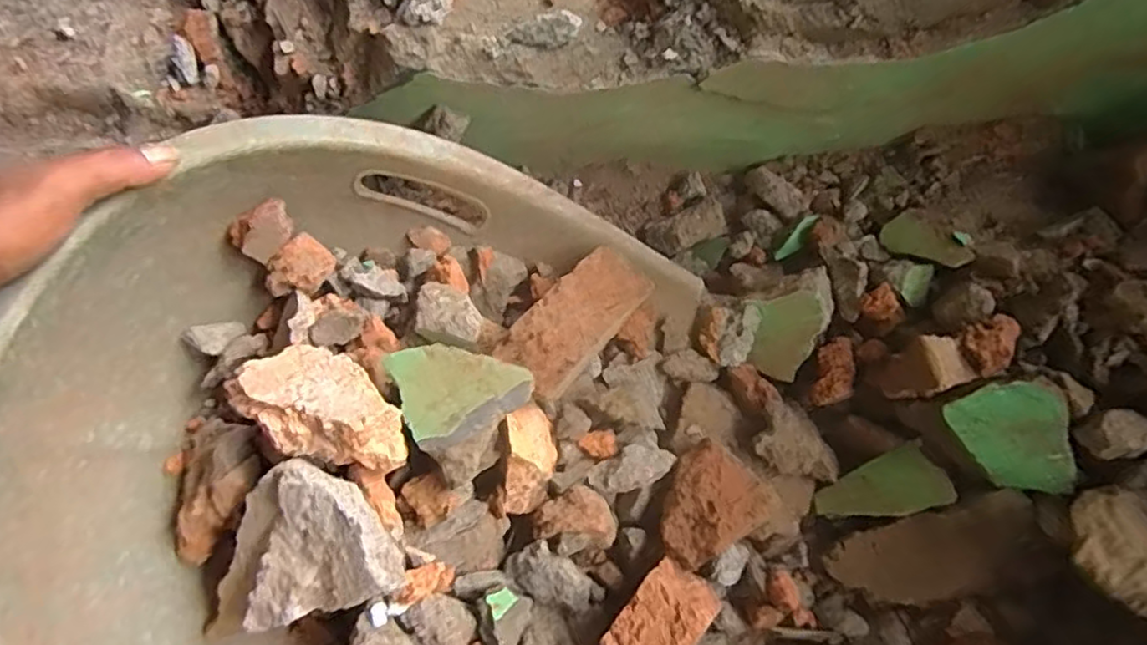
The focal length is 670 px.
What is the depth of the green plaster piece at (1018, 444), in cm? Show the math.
Edge pixels: (941, 414), (1070, 414)
Actual size ≈ 7.4 cm
Size in pixels = 1070 - 941 = 129 px
Distance from the camera = focal length * actual size / size in pixels = 670 * 7.4 / 129 = 38.4 cm
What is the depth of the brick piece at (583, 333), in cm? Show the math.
Edge pixels: (645, 276), (535, 397)
Actual size ≈ 10.4 cm
Size in pixels = sqrt((645 - 535)^2 + (397 - 276)^2) = 164 px
Distance from the camera = focal length * actual size / size in pixels = 670 * 10.4 / 164 = 42.5 cm
